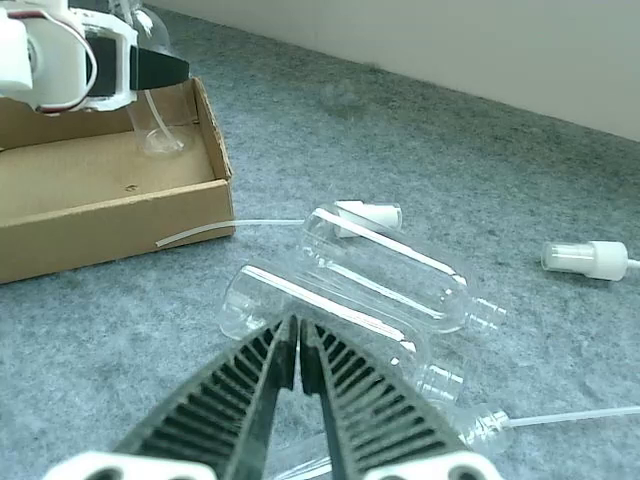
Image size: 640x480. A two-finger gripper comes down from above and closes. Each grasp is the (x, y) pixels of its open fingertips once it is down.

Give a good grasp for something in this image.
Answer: [[312, 200], [366, 249]]

